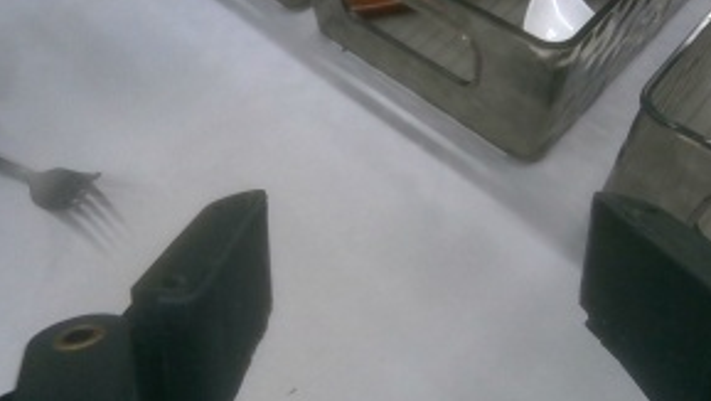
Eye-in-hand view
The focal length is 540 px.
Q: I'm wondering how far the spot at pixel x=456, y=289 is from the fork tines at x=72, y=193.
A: The 3D distance between the fork tines at x=72, y=193 and the spot at pixel x=456, y=289 comes to 7.7 in.
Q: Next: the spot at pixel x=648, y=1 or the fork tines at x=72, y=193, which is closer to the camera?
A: Out of the spot at pixel x=648, y=1 and the fork tines at x=72, y=193, closest to the camera is the spot at pixel x=648, y=1.
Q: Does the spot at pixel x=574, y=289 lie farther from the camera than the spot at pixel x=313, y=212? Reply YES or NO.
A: NO.
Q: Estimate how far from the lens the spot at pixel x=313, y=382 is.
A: In camera coordinates, the spot at pixel x=313, y=382 has a depth of 8.4 in.
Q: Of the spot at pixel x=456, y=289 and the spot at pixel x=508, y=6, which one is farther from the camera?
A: Ranking the spot at pixel x=508, y=6 and the spot at pixel x=456, y=289 by depth, the farther comes out as the spot at pixel x=508, y=6.
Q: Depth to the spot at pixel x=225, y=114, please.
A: Looking through the camera, the spot at pixel x=225, y=114 is about 11.3 in away.
